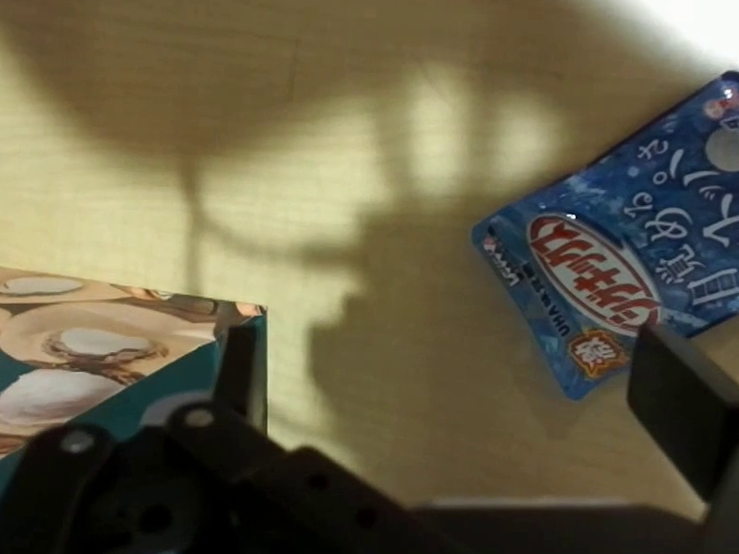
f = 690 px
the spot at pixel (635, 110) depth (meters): 0.287
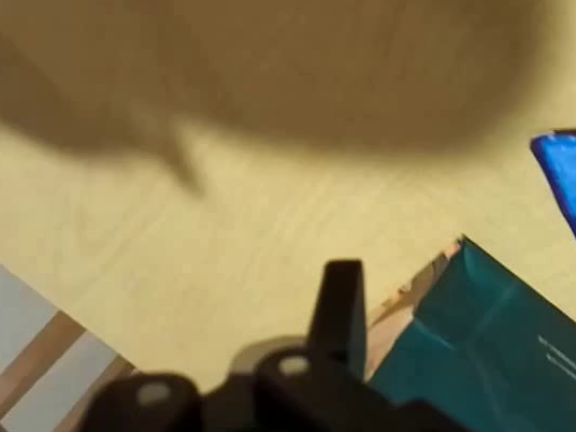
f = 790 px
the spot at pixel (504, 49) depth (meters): 0.287
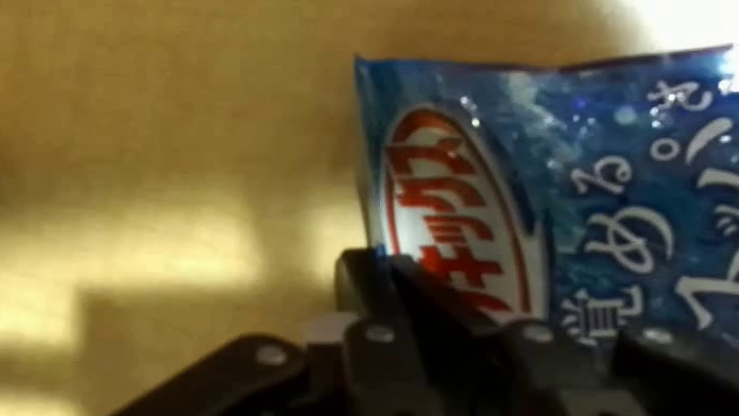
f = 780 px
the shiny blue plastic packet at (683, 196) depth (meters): 0.172
